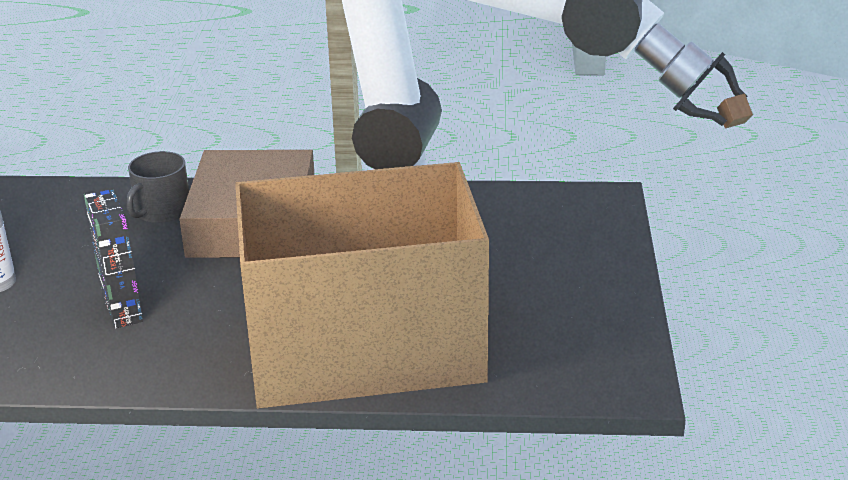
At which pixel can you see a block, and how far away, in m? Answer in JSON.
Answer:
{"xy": [735, 110], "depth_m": 1.732}

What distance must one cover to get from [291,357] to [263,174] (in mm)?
487

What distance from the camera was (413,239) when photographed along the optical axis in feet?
5.766

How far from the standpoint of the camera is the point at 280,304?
1545 mm

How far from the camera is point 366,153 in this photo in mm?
1871

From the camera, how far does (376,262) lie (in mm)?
1534

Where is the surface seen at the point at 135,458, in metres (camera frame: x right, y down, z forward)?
(-0.587, 0.444, 2.586)

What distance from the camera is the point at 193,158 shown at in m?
3.665

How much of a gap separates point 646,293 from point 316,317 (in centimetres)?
52.2

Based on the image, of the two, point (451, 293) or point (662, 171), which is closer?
point (451, 293)

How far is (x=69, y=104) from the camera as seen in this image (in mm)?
3980

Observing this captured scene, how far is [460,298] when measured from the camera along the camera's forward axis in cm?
158.2

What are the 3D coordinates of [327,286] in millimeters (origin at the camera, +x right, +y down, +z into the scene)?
(-117, 56, 1541)

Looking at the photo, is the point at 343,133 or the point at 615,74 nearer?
the point at 343,133

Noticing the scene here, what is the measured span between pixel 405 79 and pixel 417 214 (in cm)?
21.8

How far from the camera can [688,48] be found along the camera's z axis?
1730 millimetres

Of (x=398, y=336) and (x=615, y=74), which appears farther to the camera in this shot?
(x=615, y=74)

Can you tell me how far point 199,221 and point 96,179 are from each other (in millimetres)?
336
